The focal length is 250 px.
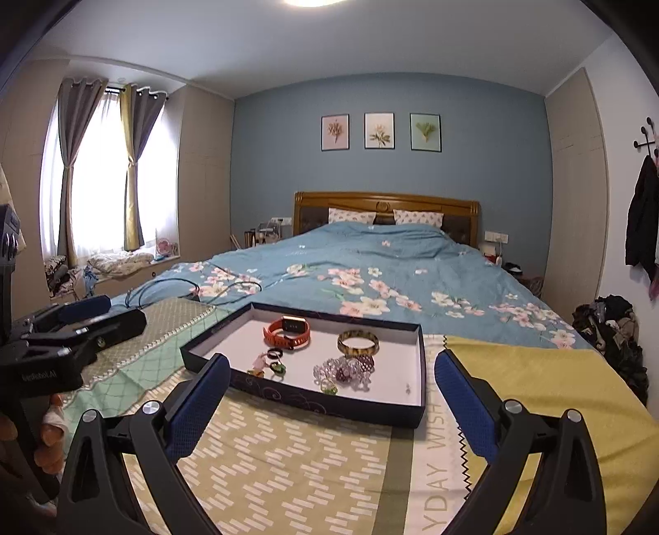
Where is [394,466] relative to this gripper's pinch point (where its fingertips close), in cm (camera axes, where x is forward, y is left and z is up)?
(4.4, -5.4, -12.0)

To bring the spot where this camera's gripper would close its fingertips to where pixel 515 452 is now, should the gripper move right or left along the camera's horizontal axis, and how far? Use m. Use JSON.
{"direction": "right", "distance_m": 0.048}

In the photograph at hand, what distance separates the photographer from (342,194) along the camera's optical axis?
7.723ft

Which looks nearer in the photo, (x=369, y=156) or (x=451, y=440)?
(x=451, y=440)

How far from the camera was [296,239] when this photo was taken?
1.893 m

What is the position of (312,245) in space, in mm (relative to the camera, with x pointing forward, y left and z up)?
(1725, 127, 272)

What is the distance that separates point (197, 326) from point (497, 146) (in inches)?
105.99

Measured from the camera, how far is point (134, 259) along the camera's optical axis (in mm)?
1757

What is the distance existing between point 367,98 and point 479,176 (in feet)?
4.452

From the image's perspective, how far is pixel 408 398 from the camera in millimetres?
258

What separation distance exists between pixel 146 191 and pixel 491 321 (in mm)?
2987

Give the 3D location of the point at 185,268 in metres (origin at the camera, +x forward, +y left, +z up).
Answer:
(1.089, 0.709, 0.079)

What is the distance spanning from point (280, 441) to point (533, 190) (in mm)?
2773

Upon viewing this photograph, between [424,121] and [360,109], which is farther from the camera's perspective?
[360,109]

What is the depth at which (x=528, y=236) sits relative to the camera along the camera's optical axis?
189.9cm

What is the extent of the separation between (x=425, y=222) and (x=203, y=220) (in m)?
2.282

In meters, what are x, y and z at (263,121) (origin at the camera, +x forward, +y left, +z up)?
(2.450, 0.789, 1.924)

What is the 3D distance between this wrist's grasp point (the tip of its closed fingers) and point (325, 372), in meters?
0.190

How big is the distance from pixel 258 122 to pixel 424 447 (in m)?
3.237

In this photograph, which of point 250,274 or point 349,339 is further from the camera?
point 250,274

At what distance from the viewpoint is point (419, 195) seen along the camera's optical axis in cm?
212.6

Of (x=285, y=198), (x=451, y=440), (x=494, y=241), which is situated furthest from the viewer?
(x=285, y=198)

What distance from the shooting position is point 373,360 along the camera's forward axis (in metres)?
0.337

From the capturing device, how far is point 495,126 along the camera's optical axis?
1.709m

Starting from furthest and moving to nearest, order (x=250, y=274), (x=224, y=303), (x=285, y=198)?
(x=285, y=198) > (x=250, y=274) > (x=224, y=303)

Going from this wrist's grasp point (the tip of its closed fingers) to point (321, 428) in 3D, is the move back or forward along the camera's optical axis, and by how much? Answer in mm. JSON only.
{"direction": "forward", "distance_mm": 91}

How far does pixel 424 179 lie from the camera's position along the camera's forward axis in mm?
2127
